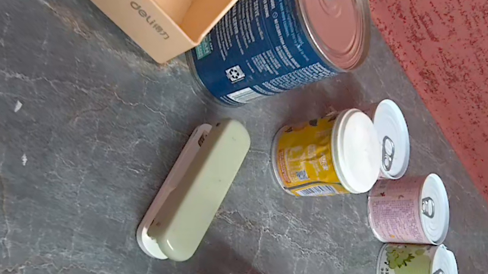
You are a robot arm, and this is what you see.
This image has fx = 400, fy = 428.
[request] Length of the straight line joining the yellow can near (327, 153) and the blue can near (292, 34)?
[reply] 11.3 centimetres
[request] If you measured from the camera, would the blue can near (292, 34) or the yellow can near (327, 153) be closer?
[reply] the blue can
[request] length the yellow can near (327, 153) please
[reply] 9.2 centimetres
